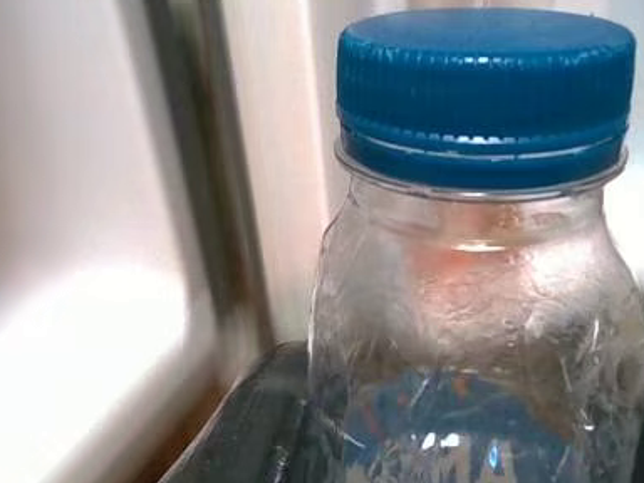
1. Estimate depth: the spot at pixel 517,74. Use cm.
About 5.7 centimetres.
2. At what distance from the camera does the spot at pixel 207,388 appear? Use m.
About 0.316 metres.
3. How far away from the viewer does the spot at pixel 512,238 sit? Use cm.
About 6.4 centimetres.
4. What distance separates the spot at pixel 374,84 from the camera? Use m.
About 0.063 metres.
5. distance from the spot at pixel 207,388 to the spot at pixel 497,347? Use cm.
About 26.6 centimetres.
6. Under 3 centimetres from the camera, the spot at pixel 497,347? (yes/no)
No.
